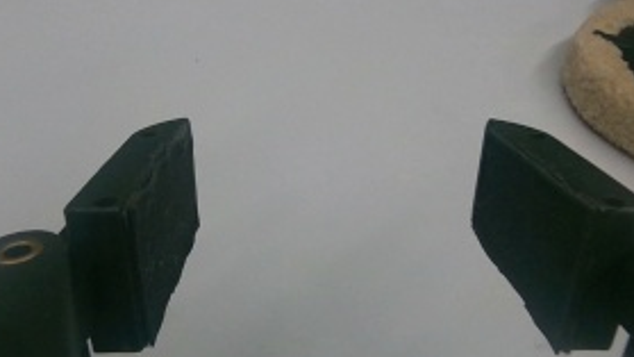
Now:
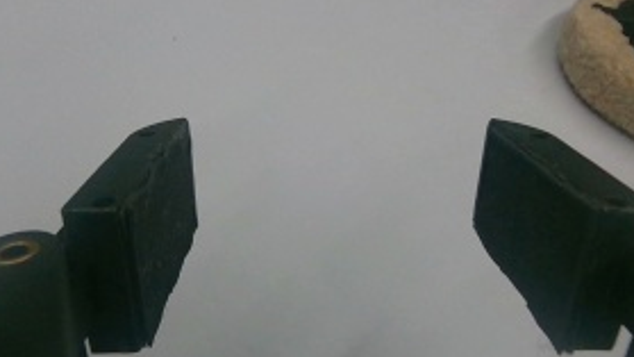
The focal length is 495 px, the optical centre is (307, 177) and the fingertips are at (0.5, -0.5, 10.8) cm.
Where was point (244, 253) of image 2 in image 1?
[249, 260]
